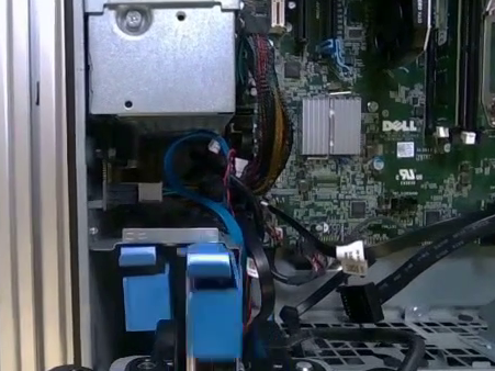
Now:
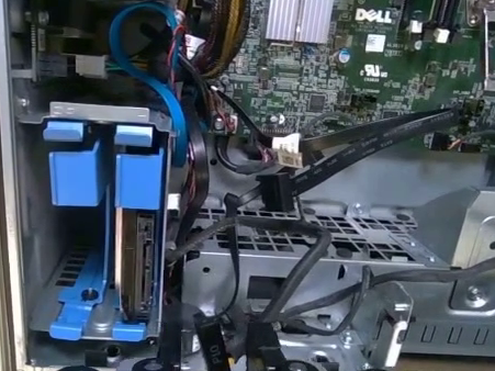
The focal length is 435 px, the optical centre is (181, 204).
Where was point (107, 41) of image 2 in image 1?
[160, 168]
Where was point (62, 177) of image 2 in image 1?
[134, 301]
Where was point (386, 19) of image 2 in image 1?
[412, 127]
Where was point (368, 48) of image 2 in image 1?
[399, 155]
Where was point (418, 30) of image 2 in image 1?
[445, 134]
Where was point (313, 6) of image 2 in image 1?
[342, 122]
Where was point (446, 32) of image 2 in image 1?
[472, 134]
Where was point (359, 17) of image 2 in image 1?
[386, 128]
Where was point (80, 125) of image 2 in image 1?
[153, 249]
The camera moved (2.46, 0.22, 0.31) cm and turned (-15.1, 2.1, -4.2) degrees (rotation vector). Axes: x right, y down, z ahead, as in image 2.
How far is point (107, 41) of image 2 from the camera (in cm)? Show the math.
Same point in image 1: (160, 168)
Lens distortion: small
With the camera's turn undone = (160, 168) rotated by (15.1, -2.1, 4.2) degrees = (149, 45)
Disparity in x = 149 - 107 = 42 px
Pixels from centre = 149 - 181 = -32 px
Depth = (focal length * move right - pixels from centre * move ahead) / disparity = (435 * 2.46 - (-32) * 0.31) / 42 = (1070.1 - (-9.92)) / 42 = 1080.02 / 42 = 25.7 cm
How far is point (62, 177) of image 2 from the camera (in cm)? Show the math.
Same point in image 1: (134, 301)
Lens distortion: small
With the camera's turn undone = (134, 301) rotated by (15.1, -2.1, 4.2) degrees = (116, 181)
Disparity in x = 116 - 62 = 54 px
Pixels from centre = 116 - 181 = -65 px
Depth = (focal length * move right - pixels from centre * move ahead) / disparity = (435 * 2.46 - (-65) * 0.31) / 54 = (1070.1 - (-20.15)) / 54 = 1090.25 / 54 = 20.2 cm
